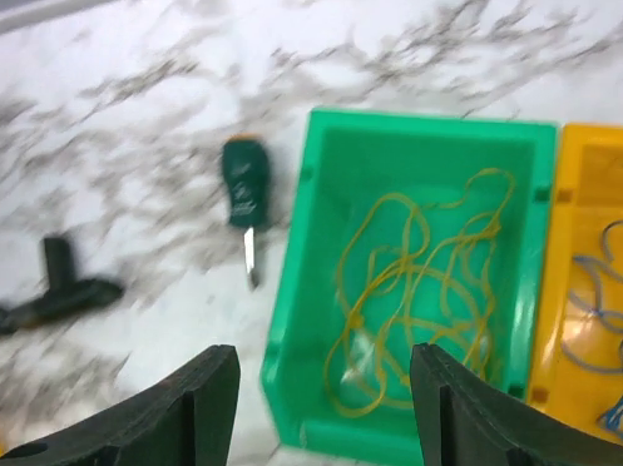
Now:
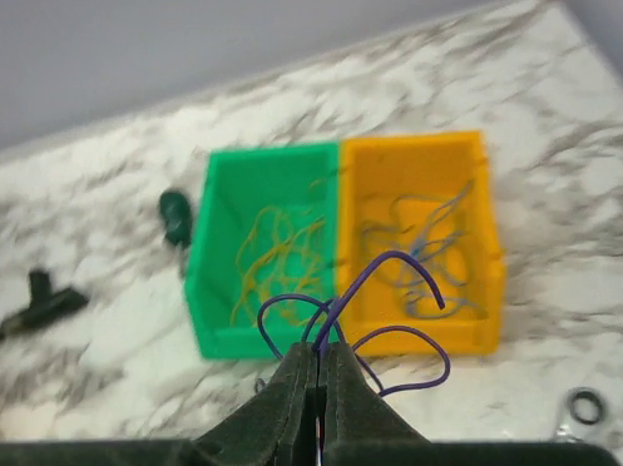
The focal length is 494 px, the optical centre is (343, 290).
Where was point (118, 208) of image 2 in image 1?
[161, 142]
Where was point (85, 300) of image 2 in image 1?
[120, 289]
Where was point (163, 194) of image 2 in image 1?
[229, 141]
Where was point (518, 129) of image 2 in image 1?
out of view
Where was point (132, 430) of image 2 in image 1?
out of view
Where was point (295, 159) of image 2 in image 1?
[465, 145]
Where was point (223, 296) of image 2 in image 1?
[317, 348]
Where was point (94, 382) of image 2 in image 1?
hidden
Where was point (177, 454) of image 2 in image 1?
on the gripper
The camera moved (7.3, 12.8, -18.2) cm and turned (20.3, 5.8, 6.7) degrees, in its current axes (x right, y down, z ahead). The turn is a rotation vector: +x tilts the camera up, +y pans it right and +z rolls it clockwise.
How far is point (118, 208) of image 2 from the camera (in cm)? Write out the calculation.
In image 1: (161, 142)
Lens distortion: small
Corrected for the turn = (161, 142) rotated by (-20.3, -5.8, -6.7) degrees = (103, 344)
Disparity in y = 344 - 208 = 136 px
Pixels from centre = 344 - 290 = 54 px
Depth = (focal length × move down - pixels from centre × move ahead) / disparity = (494 × 12.8 - 54 × (-18.2)) / 136 = (6323.2 - (-982.8)) / 136 = 7306 / 136 = 53.7 cm
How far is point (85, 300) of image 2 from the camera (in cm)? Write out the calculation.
In image 1: (120, 289)
Lens distortion: small
Corrected for the turn = (120, 289) rotated by (-20.3, -5.8, -6.7) degrees = (48, 511)
Disparity in y = 511 - 300 = 211 px
Pixels from centre = 511 - 290 = 221 px
Depth = (focal length × move down - pixels from centre × move ahead) / disparity = (494 × 12.8 - 221 × (-18.2)) / 211 = (6323.2 - (-4022.2)) / 211 = 10345.4 / 211 = 49.0 cm
